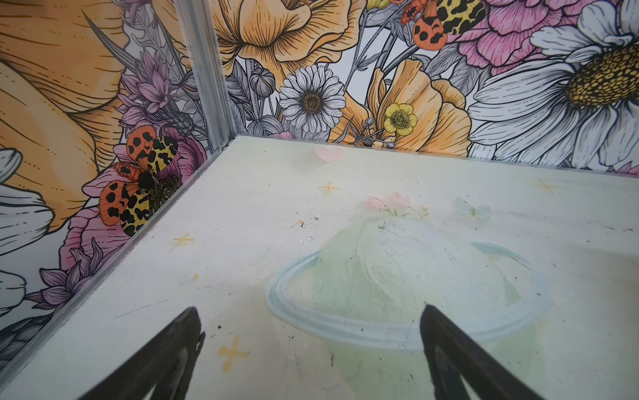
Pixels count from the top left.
(1) nearer the camera? pixel (377, 196) or pixel (225, 82)
a) pixel (225, 82)
b) pixel (377, 196)
Solution: b) pixel (377, 196)
(2) nearer the camera? pixel (194, 220) or pixel (289, 163)
a) pixel (194, 220)
b) pixel (289, 163)
Solution: a) pixel (194, 220)
(3) nearer the camera? pixel (577, 285) or pixel (132, 359)
a) pixel (132, 359)
b) pixel (577, 285)
Solution: a) pixel (132, 359)
(4) Pixel (108, 226) — depth?
a) 28.6 centimetres
b) 20.1 centimetres
c) 14.1 centimetres
Solution: a) 28.6 centimetres
(5) How far would I have to move to get from pixel (108, 226) to pixel (194, 220) in a straight line?
a) 11.3 centimetres
b) 19.8 centimetres
Solution: a) 11.3 centimetres
